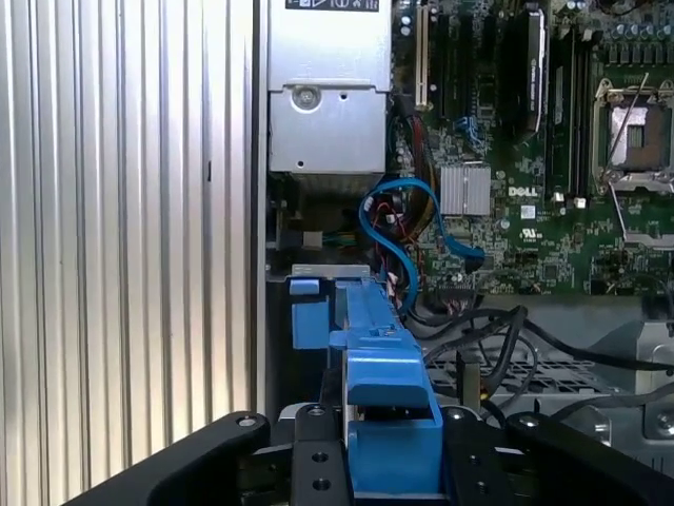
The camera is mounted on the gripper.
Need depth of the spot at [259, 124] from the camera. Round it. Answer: The camera is separated from the spot at [259, 124] by 0.22 m.
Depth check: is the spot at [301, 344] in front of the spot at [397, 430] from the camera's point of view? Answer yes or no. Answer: No
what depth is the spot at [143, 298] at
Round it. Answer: Measured from the camera, the spot at [143, 298] is 0.39 m away.
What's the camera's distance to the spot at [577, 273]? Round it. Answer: The spot at [577, 273] sits 0.38 m from the camera.
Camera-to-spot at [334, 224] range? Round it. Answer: From where the picture was taken, the spot at [334, 224] is about 0.37 m away.
